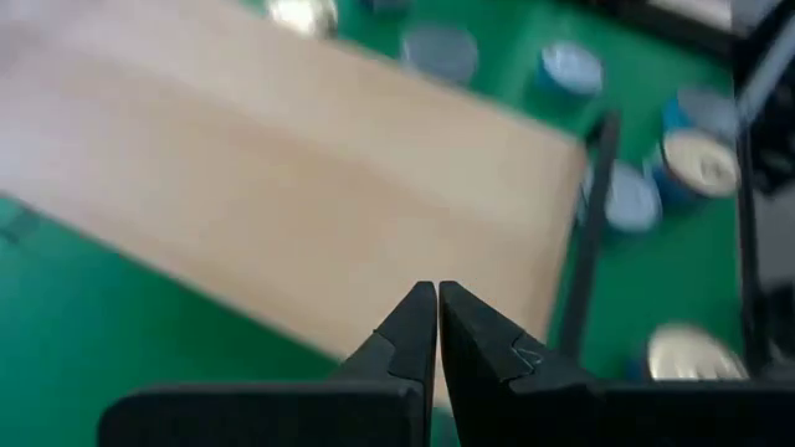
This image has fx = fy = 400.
For the fingers to line up with the blue-labelled can at pixel (x=691, y=167), the hand should shift 29.4 cm to the right.
Along the gripper's pointing direction, the blue-labelled can at pixel (x=691, y=167) lies ahead of the fingertips by 32.1 cm.
